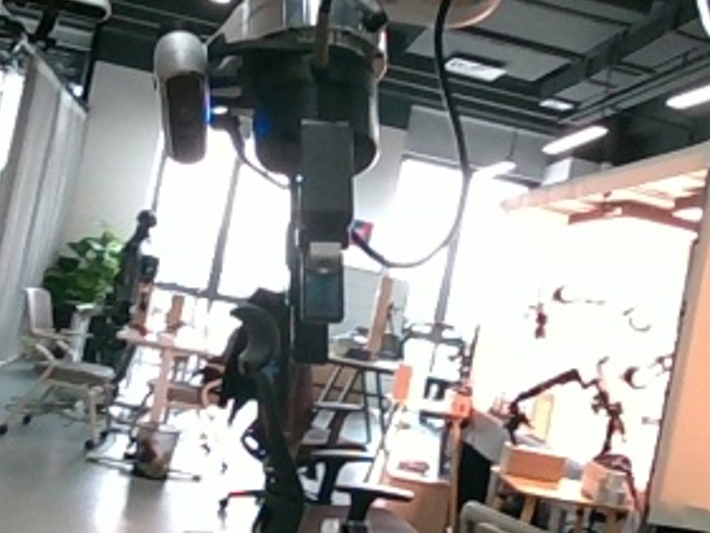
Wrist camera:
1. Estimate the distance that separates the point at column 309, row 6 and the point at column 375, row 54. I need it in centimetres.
4.9
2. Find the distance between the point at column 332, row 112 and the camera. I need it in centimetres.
57.7
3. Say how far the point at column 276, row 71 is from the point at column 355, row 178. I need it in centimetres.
8.5
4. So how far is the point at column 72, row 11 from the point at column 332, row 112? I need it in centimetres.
74.8
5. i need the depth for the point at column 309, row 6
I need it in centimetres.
56.3
